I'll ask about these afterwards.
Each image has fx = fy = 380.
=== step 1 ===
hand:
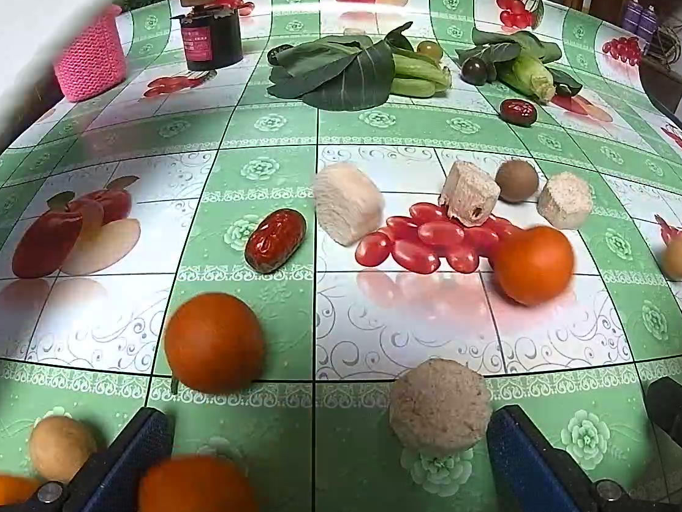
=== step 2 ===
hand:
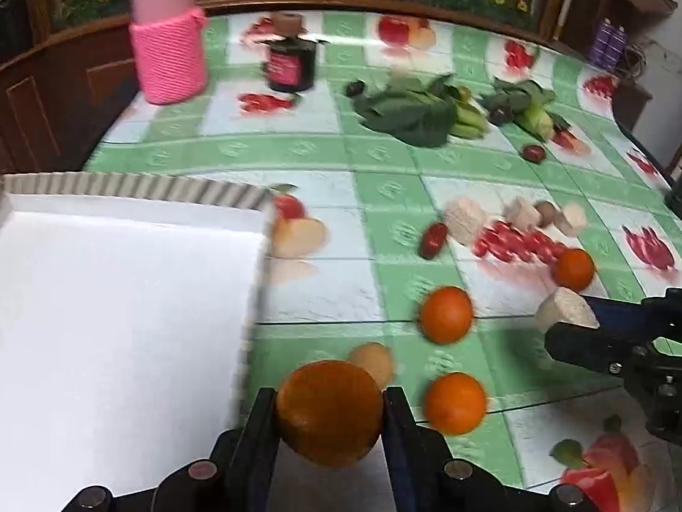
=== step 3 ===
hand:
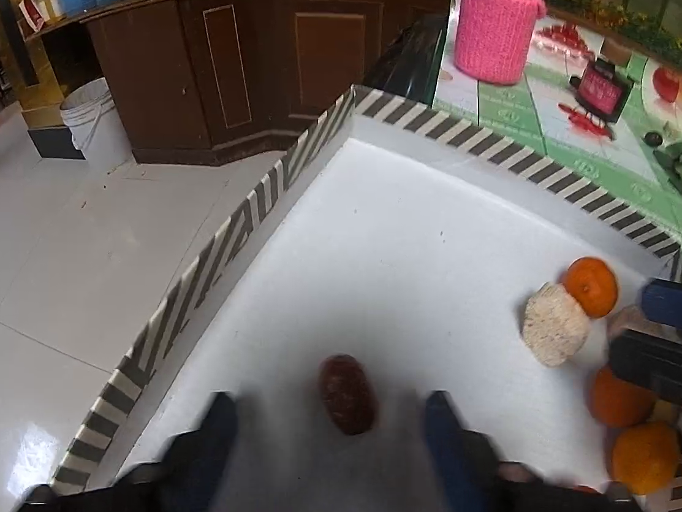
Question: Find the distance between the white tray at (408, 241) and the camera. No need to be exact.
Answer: From the viewpoint of this photo, the white tray at (408, 241) is 18 cm away.

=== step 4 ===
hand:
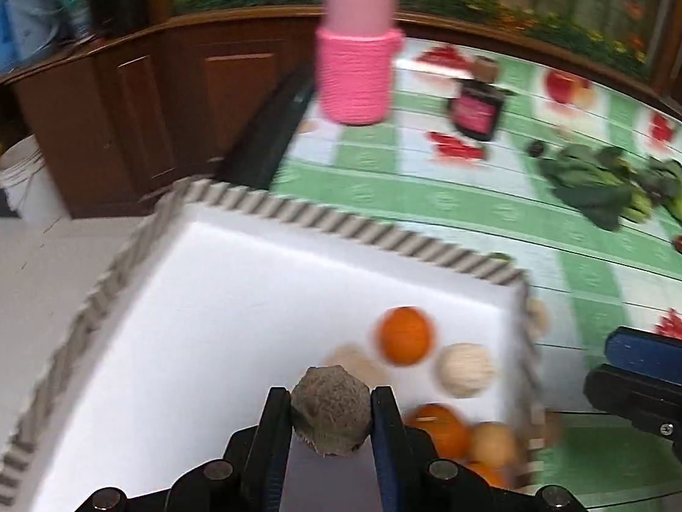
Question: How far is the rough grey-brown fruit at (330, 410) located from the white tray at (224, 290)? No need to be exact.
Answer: The rough grey-brown fruit at (330, 410) and the white tray at (224, 290) sit about 13 cm from each other.

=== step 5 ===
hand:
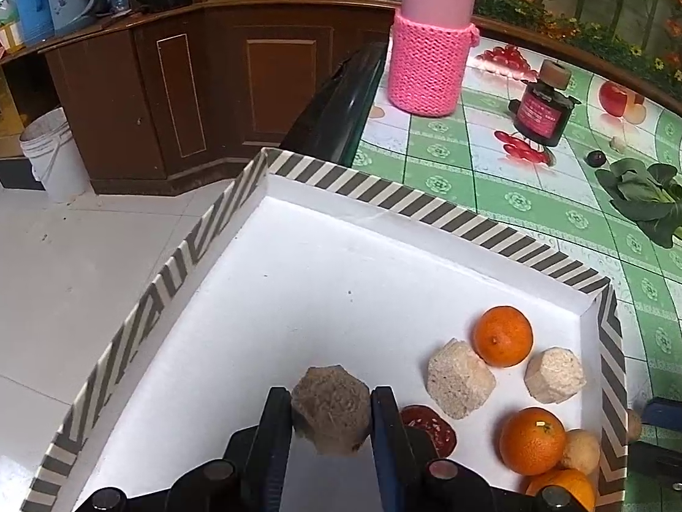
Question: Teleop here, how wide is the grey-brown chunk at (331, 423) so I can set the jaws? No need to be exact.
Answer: The real-world width of the grey-brown chunk at (331, 423) is close to 2 cm.

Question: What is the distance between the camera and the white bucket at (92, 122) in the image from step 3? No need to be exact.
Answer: Seen from the camera, the white bucket at (92, 122) in the image from step 3 lies at a depth of 124 cm.

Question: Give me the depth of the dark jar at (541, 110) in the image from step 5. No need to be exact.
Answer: Looking through the camera, the dark jar at (541, 110) in the image from step 5 is about 31 cm away.

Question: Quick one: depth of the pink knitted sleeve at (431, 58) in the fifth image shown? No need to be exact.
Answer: As far as I can tell, the pink knitted sleeve at (431, 58) in the fifth image shown is 29 cm from the camera.

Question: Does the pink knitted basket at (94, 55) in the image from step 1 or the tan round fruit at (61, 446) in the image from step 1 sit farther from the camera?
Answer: Between the pink knitted basket at (94, 55) in the image from step 1 and the tan round fruit at (61, 446) in the image from step 1, the greater distance from the camera belongs to the pink knitted basket.

